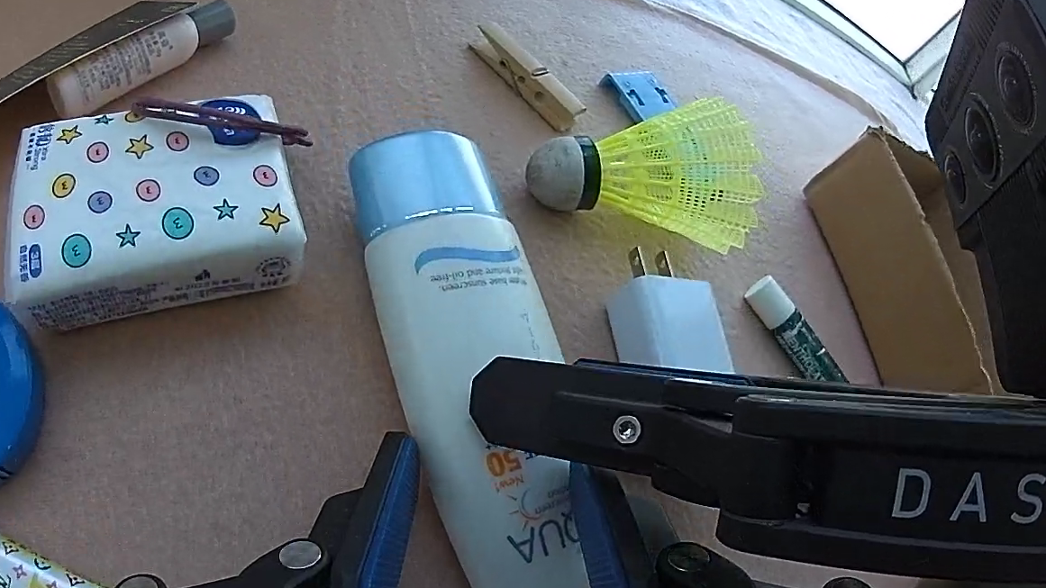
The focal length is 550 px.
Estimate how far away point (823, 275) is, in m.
0.26
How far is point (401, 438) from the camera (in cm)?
11.5
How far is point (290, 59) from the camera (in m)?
0.18
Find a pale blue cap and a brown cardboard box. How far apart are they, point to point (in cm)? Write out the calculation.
Pale blue cap: pixel (408, 175), depth ≈ 14.2 cm
Brown cardboard box: pixel (878, 203), depth ≈ 24.0 cm
Gap in the image plane ≈ 22.8 cm
Depth gap = 24.0 - 14.2 = 9.8 cm
Distance = sqrt(gap in the image plane^2 + depth gap^2) = sqrt(22.8^2 + 9.8^2) = 24.8 cm
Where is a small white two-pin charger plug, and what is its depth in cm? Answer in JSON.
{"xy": [663, 317], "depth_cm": 16.2}
